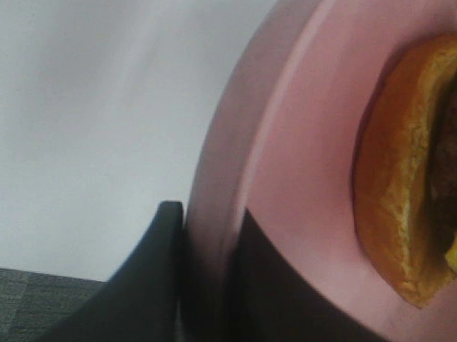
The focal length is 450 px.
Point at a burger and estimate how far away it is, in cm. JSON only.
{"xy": [415, 188], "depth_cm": 15.2}
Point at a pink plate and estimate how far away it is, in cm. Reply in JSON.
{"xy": [288, 170], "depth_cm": 14.6}
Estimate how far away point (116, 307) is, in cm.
7.0
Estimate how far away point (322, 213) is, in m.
0.162
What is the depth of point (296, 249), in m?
0.152
